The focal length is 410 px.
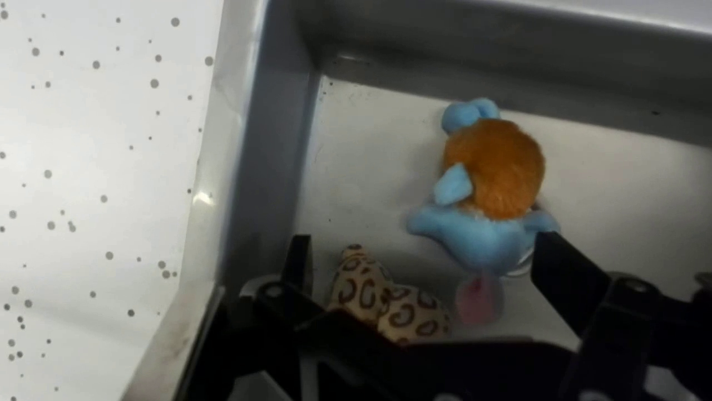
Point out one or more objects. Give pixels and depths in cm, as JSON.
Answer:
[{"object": "sink", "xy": [361, 145], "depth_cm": 20.8}]

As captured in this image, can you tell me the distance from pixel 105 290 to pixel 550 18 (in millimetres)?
185

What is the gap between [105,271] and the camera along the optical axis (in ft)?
0.510

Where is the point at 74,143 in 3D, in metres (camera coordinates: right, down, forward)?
(-0.104, -0.021, 0.151)

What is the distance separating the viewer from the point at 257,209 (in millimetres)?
170

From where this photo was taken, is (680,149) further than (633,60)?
Yes

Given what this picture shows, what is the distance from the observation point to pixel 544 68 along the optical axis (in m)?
0.175

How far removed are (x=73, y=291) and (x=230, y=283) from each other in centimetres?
6.0

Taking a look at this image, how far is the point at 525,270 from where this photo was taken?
20.3 cm

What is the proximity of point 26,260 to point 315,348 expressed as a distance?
0.453ft

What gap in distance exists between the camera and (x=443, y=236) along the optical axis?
0.182 m

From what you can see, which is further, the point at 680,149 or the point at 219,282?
the point at 680,149

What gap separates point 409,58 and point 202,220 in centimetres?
12.1

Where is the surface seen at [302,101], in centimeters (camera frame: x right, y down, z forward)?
(-2.5, -4.7, 19.2)

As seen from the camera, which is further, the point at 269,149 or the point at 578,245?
the point at 578,245

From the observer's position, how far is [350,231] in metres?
0.213

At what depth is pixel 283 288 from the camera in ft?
0.364

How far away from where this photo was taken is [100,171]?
151 mm
